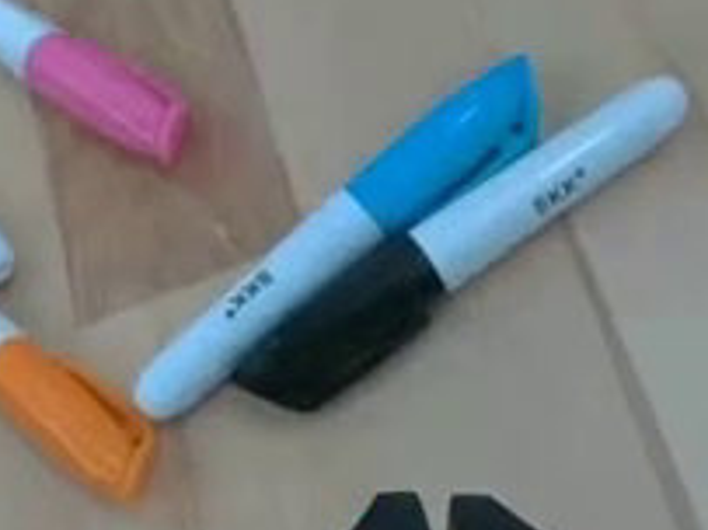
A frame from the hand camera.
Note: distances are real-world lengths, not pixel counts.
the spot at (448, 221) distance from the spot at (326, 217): 2 cm
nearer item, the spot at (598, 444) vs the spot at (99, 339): the spot at (598, 444)
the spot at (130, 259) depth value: 21 cm
